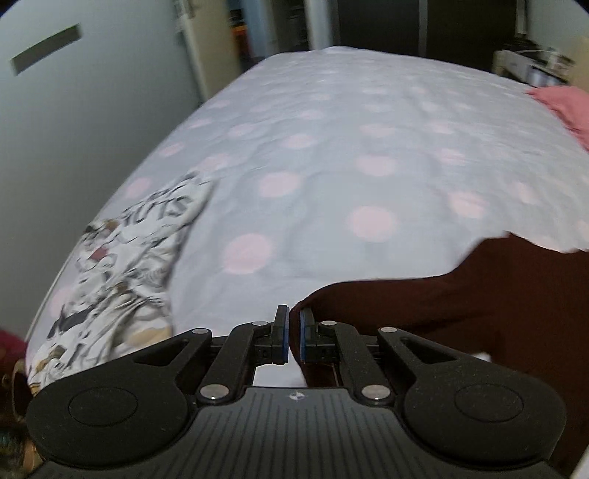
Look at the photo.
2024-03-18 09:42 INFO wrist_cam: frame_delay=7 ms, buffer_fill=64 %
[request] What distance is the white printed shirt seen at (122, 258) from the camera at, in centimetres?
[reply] 35.6
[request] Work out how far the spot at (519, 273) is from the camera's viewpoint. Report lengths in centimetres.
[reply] 29.7
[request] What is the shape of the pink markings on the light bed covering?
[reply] Round dots.
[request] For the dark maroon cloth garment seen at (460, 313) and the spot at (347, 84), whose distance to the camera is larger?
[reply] spot at (347, 84)
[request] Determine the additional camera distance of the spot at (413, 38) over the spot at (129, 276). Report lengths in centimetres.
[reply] 131.6
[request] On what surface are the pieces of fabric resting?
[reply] They are resting on a bed covered with a light, polka-dotted sheet.
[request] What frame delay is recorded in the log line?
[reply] 7 ms
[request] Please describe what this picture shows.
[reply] A black two-fingered gripper is positioned at a dark brown cloth on a pale spotted bed, with a white patterned cloth lying to the left.
